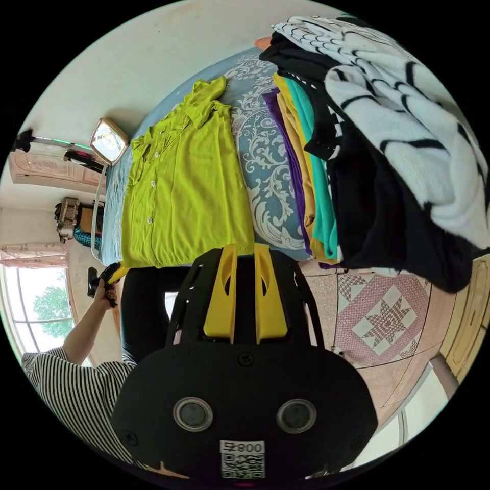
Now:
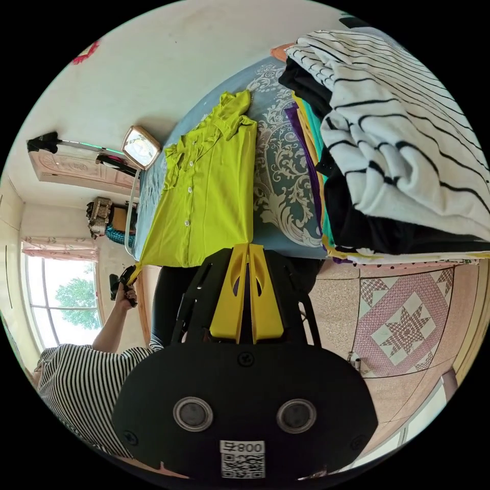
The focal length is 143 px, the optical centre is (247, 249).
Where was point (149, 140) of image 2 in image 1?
[118, 133]
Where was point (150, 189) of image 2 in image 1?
[115, 185]
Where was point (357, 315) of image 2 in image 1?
[336, 310]
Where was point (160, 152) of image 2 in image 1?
[127, 146]
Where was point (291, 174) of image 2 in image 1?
[267, 164]
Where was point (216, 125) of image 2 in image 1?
[186, 113]
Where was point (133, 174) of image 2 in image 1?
[100, 170]
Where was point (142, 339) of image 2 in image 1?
[120, 346]
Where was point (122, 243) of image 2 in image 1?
[90, 246]
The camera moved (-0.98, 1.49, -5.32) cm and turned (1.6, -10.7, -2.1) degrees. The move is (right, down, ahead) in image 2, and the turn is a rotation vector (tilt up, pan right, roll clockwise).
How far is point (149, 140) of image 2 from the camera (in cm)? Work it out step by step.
In image 1: (118, 133)
Lens distortion: too large to triangulate
Depth ≈ 88.4 cm
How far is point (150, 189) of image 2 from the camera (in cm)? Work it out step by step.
In image 1: (115, 185)
Lens distortion: too large to triangulate
Depth ≈ 105.4 cm
